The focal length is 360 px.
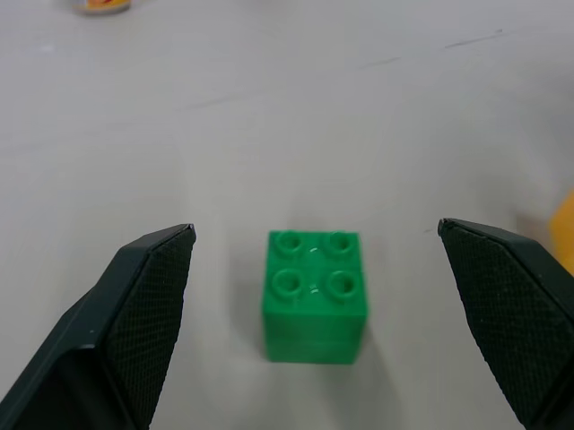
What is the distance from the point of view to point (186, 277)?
0.095 metres

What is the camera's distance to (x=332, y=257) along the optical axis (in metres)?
0.120

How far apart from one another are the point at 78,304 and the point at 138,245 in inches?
0.70

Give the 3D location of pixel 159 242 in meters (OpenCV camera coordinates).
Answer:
(-0.029, 0.006, 0.080)

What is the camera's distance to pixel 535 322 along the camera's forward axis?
0.208ft

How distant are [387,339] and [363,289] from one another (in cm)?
3.4

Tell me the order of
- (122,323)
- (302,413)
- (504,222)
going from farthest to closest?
(504,222) → (302,413) → (122,323)

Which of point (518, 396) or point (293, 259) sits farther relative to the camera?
point (293, 259)

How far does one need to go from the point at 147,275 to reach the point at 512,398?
0.076 meters

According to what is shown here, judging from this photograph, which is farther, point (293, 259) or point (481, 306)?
point (293, 259)

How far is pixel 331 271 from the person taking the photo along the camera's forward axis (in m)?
0.117

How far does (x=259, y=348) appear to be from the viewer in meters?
0.134

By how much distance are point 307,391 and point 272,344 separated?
0.072 feet

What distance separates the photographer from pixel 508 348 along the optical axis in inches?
2.77

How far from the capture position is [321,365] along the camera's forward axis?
0.130 metres

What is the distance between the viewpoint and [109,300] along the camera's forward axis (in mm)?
61

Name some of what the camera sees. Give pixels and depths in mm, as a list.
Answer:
- green cube (314, 296): 111 mm

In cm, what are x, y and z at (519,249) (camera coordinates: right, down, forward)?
(4.8, 0.7, 7.2)
